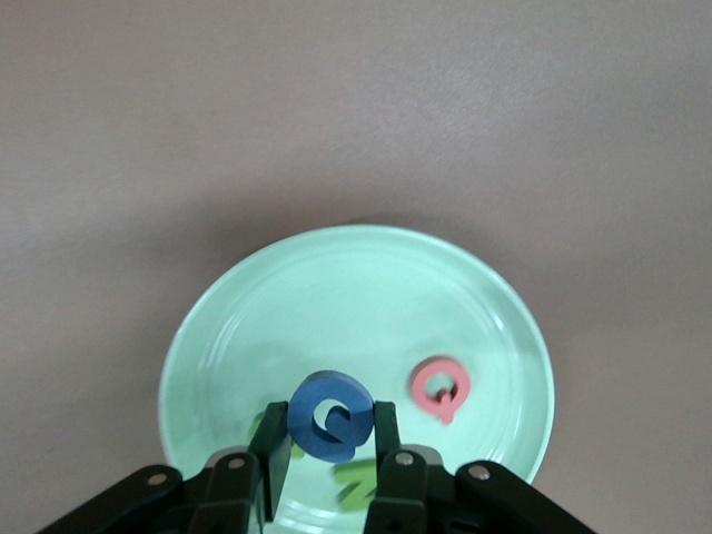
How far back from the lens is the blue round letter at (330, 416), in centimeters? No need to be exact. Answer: About 15 centimeters.
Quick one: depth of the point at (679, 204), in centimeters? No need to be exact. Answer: The depth is 22 centimeters.
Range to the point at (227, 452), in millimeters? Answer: The point at (227, 452) sits about 131 millimeters away.
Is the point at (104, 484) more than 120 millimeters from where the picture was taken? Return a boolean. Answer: True
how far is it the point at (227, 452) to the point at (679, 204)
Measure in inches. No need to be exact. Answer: Somewhere around 10 inches.
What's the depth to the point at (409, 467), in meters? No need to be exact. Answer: I'd say 0.11 meters.
